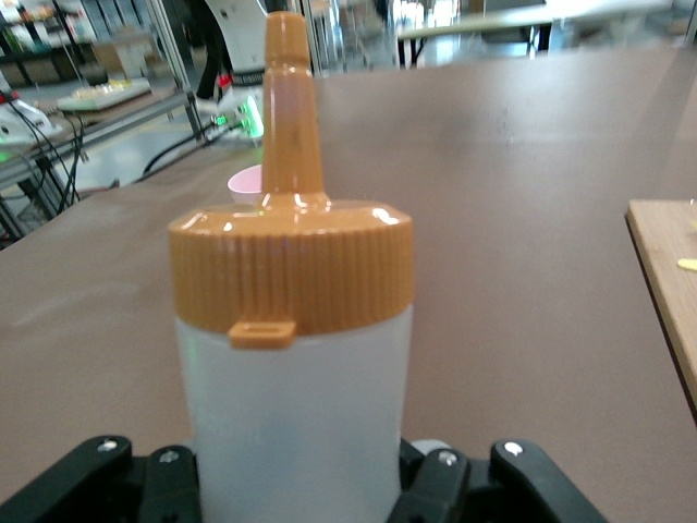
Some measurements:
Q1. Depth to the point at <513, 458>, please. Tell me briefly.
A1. I'd estimate 9.8 cm.

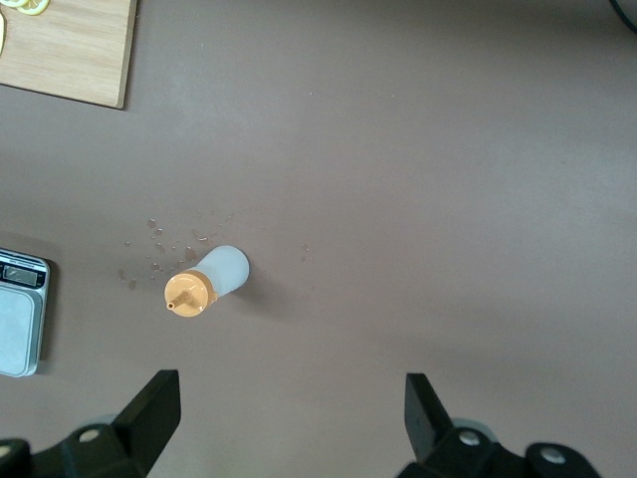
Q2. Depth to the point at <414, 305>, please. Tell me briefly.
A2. I'd estimate 59.4 cm.

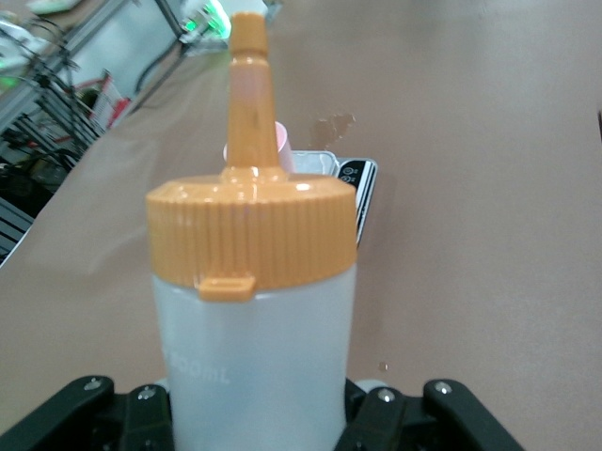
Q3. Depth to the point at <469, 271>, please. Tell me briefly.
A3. I'd estimate 38.6 cm.

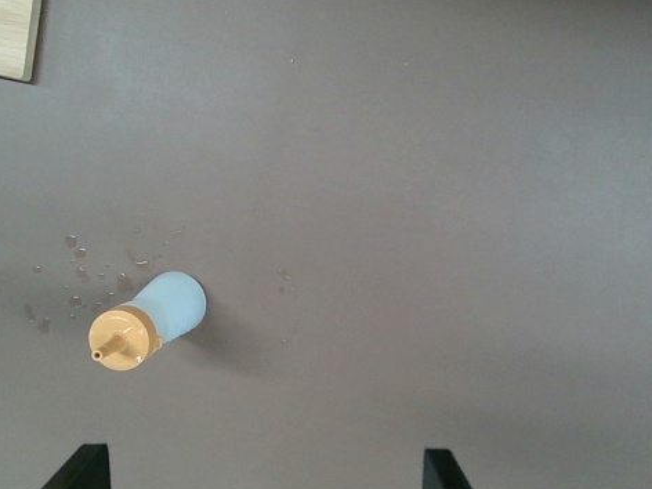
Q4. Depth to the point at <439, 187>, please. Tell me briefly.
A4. I'd estimate 57.6 cm.

